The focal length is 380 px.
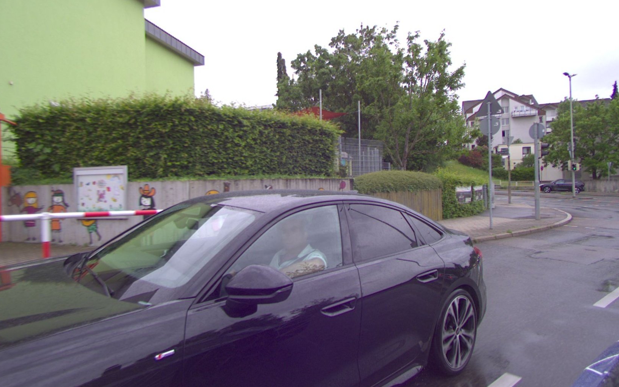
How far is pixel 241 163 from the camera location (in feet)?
31.3

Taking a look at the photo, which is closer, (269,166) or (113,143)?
(113,143)

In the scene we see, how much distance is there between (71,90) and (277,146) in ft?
32.6

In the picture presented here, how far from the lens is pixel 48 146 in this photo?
8.97 meters

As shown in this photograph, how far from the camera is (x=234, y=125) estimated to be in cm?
924

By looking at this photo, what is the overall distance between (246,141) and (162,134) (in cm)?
211

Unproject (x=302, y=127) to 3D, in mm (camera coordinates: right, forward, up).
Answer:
(-219, 10935, 1865)

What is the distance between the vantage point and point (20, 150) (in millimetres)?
9416

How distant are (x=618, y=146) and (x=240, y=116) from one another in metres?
51.7

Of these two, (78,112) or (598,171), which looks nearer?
(78,112)

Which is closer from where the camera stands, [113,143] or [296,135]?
[113,143]

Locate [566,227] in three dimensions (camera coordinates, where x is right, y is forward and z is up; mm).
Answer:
(8267, 12516, -1051)

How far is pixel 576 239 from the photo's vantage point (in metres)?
10.2

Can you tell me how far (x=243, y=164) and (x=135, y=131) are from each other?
2662 mm

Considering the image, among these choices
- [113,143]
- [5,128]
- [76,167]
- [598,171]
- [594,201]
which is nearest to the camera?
[76,167]

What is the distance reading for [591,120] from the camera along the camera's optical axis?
146ft

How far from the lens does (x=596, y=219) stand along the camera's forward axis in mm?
16064

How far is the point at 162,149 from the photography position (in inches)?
326

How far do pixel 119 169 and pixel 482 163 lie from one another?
77729mm

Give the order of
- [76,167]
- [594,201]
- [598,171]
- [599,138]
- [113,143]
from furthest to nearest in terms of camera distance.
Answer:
[598,171]
[599,138]
[594,201]
[113,143]
[76,167]

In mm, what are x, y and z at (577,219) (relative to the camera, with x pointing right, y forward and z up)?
(10607, 15443, -974)

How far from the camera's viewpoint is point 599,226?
1323 centimetres

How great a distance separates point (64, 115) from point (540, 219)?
1520 centimetres
